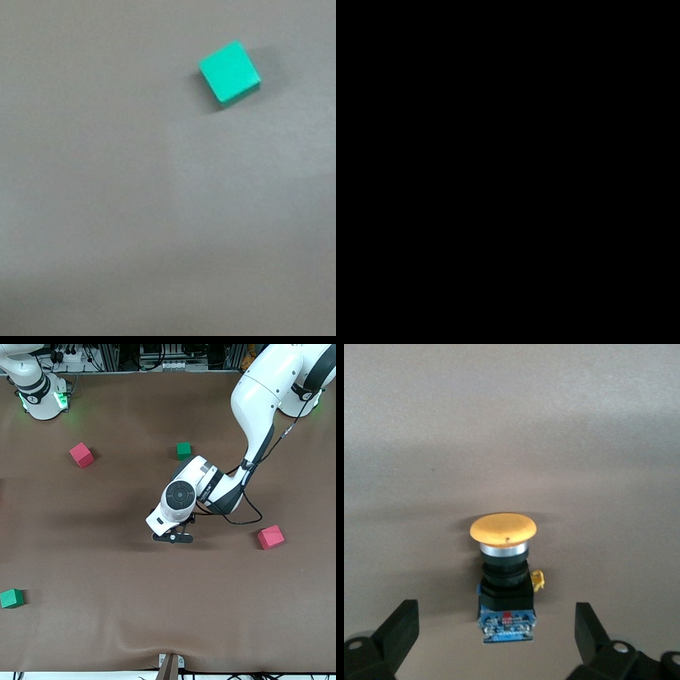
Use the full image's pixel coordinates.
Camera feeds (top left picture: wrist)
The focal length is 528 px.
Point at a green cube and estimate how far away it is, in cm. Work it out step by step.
Pixel: (229, 74)
Edge pixels: (216, 50), (243, 96)
Size in pixels = sqrt((243 - 216)**2 + (96 - 50)**2) = 53 px
Real size ~ 5.5 cm
Depth = focal length * real size / size in pixels = 528 * 5.5 / 53 = 54.8 cm
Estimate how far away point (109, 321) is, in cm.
61.9
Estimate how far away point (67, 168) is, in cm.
60.9
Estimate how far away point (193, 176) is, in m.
0.608
